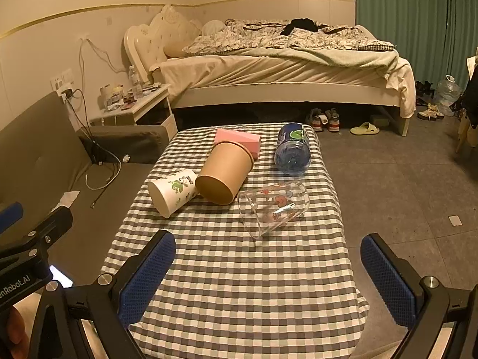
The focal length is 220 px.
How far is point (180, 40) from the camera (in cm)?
178.3
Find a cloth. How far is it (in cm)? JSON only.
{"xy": [240, 34], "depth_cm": 160.0}
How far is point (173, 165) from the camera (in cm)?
48.8
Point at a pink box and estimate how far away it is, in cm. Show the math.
Position in the image: (250, 140)
Opposite edges: (215, 137), (259, 147)
Span in pixels = √((259 − 215)² + (147 − 137)²) = 45 px
Actual span ≈ 9.9 cm
Depth = focal length × actual span / span in pixels = 220 × 9.9 / 45 = 48.4 cm
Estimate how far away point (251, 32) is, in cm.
181.6
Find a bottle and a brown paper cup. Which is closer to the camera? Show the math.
Bottle: pixel (292, 158), depth ≈ 42.7 cm
Brown paper cup: pixel (228, 165), depth ≈ 36.7 cm
Compare the depths: 36.7 < 42.7
Closer: brown paper cup
